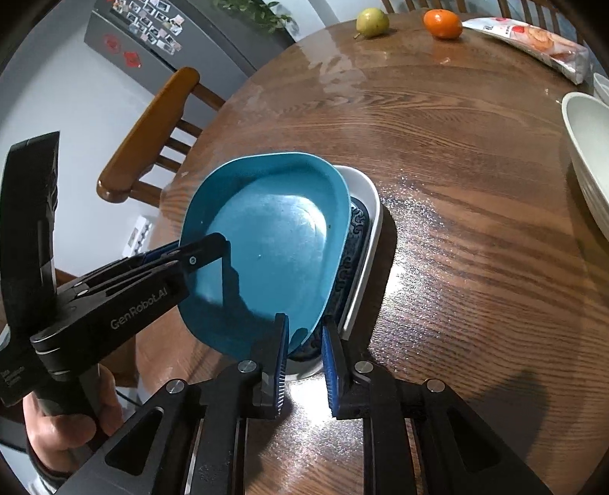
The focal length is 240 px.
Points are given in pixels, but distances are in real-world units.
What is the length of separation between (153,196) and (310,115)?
1.116ft

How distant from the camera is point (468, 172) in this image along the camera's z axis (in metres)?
0.139

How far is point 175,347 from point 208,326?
119mm

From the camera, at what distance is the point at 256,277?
0.156 m

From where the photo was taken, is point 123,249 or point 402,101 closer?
point 402,101

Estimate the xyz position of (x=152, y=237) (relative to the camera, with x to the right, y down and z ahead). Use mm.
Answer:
(-265, -21, 356)

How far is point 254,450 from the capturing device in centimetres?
13.4

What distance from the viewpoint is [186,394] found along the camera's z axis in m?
0.059

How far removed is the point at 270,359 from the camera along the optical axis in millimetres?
82

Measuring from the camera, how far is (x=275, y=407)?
0.203ft

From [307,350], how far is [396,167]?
14.9cm

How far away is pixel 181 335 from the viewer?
8.75 inches

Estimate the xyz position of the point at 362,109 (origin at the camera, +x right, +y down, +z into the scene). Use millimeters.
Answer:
(61, -147, 216)

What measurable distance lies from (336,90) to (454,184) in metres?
0.201

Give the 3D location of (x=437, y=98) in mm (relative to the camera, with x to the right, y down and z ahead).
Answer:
(131, -150, 175)

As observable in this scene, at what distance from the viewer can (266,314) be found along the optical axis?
0.146 metres

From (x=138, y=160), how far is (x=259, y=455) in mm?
542

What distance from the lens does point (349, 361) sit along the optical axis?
3.15 inches

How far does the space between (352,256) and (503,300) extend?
9.8cm

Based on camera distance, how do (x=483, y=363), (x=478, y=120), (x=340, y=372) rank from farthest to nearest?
(x=478, y=120), (x=483, y=363), (x=340, y=372)

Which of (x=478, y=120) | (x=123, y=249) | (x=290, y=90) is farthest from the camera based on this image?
(x=123, y=249)

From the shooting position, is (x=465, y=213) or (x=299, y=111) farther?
(x=299, y=111)

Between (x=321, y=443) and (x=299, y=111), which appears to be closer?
(x=321, y=443)
